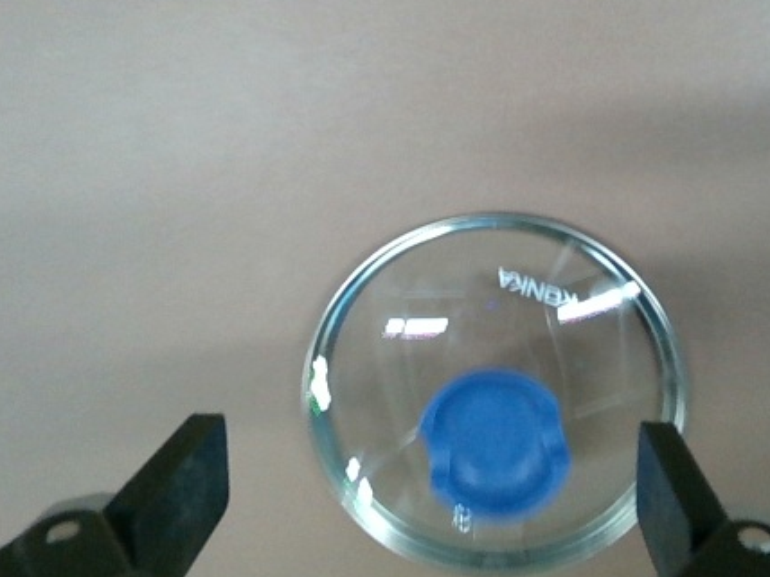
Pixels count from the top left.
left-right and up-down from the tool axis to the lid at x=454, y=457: 0.1cm to the right, then 4.9cm down.
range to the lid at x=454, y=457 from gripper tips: 11.5cm.
